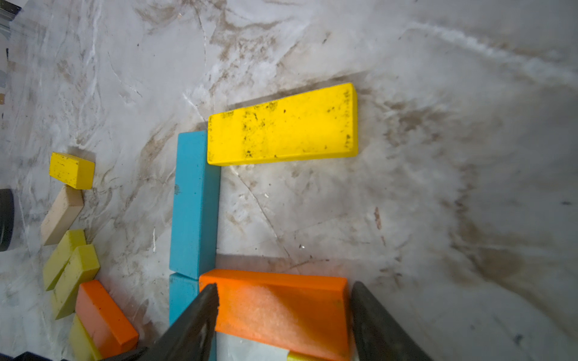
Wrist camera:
**The beige block at pixel (63,213) sits on which side of the fingers, left or right? Use a full sentence.**
With the gripper as reference, the beige block at pixel (63,213) sits to the left.

**After going 0.021 meters forward, am I still short of the deep-yellow block at pixel (302,127)?**
Yes.

**Lateral offset, tool tip to the deep-yellow block at pixel (302,127)? Use a full sentence.**
For the fingers to line up with the deep-yellow block at pixel (302,127), the hand should shift 0.008 meters to the right.

**Vertical misalignment, gripper frame, to the orange mid bar at pixel (286,311): how much and which way? Use a full sentence.**
On the wrist cam picture, the orange mid bar at pixel (286,311) is away from where the fingers aim, vertically, by 0.010 meters down.

**How far are the fingers' ends from the pale yellow side block at pixel (83,266)? Reply in plain English.**
Straight-line range from the fingertips to the pale yellow side block at pixel (83,266): 0.235 meters.

**Up or down relative to the camera picture to get the arm pointing at the deep-yellow block at pixel (302,127)? Use a full sentence.**
To point right at the deep-yellow block at pixel (302,127), the image-frame shift for the gripper is up.

